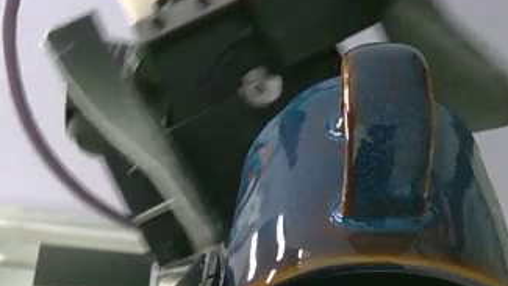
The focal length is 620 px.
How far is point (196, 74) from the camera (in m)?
0.254
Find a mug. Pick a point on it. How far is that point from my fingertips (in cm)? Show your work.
Where the fingertips would meet: pixel (238, 263), depth ≈ 14.9 cm
Mug: pixel (368, 228), depth ≈ 10.9 cm
Ahead = object depth − fingertip depth = 10.9 − 14.9 = -4.0 cm
Right of the fingertips ≈ 2.4 cm
Down from the fingertips ≈ -1.1 cm
Straight-line distance = √(ahead² + right² + down²) = √((-4.0)² + 2.4² + (-1.1)²) = 4.8 cm
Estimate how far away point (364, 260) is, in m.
0.104
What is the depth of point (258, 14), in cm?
24.0
